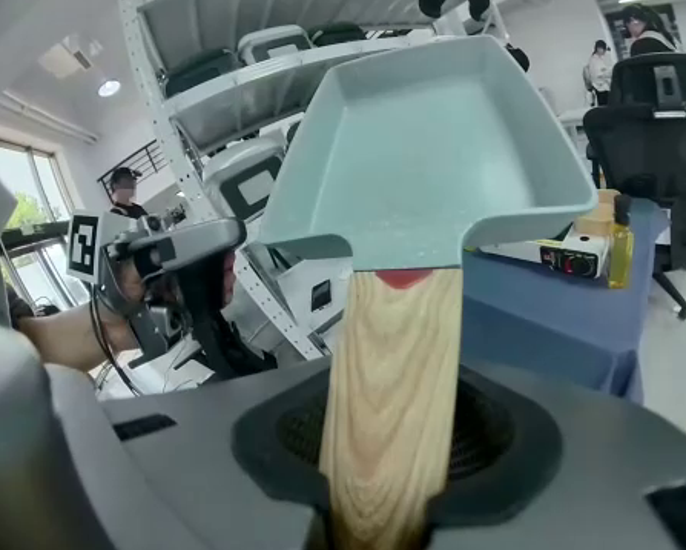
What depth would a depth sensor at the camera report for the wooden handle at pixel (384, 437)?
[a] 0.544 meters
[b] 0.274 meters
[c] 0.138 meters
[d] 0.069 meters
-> [d] 0.069 meters
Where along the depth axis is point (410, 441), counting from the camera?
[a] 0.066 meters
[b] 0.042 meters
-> [a] 0.066 meters
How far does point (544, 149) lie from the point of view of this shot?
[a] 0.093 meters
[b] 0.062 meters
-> [a] 0.093 meters
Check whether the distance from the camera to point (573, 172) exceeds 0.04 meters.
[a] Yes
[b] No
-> [a] Yes
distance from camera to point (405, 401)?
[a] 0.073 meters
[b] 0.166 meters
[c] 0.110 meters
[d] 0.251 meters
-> [a] 0.073 meters
